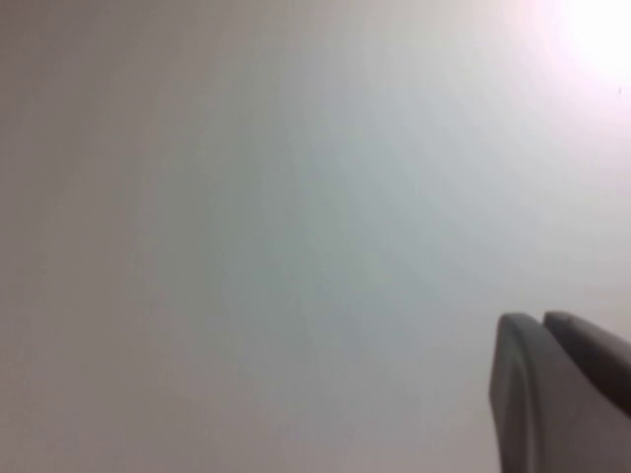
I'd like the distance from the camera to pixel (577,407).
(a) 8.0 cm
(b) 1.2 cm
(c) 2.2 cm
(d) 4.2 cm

a

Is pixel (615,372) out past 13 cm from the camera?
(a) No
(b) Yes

a

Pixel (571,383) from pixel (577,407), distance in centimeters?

0.7 cm

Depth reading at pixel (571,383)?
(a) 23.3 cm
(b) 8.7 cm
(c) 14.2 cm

b

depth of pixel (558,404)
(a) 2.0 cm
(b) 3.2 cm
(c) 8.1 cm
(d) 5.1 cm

c

